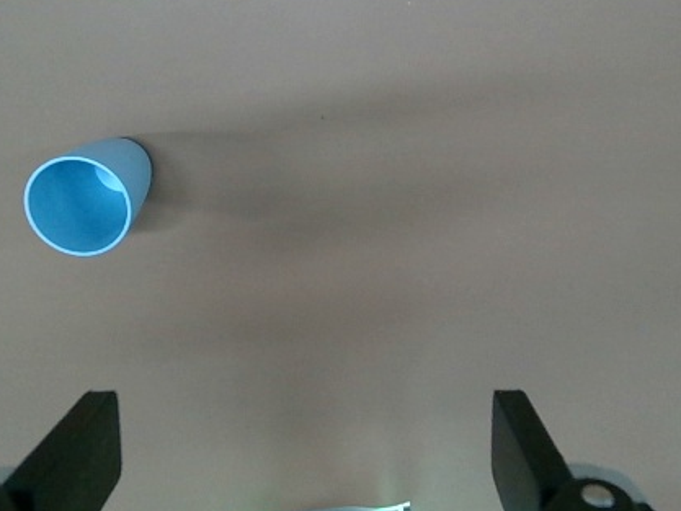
The small muted-blue tapered cup: lateral and vertical shift needed to align the TCP? Reply in plain English. -> Pointing the fingers straight at the small muted-blue tapered cup calls for a shift of 21.4cm left and 0.2cm up.
How much more must the gripper move forward for its fingers to be level with the small muted-blue tapered cup? Reply in plain English. -> The forward offset of the small muted-blue tapered cup from the gripper's fingertips along the gripper's pointing direction is 37.1cm.
